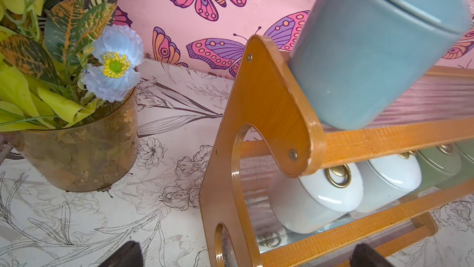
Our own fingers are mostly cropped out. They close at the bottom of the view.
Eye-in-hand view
Sideways, where's the light blue canister near (390, 15) compared to the fingertips? [cm]
That's 6.4cm to the right.
Say whether the white canister near (308, 200) is left of the gripper.
nope
If I want the jaws centered on the light blue canister near (390, 15) vertically in the wrist view, how far up or down do I go? [cm]
Should be 8.8cm up.
How deep is the white canister near (308, 200) relative to the fingertips, in the gripper's pointing direction? [cm]
Roughly 8.7cm ahead of the tips.
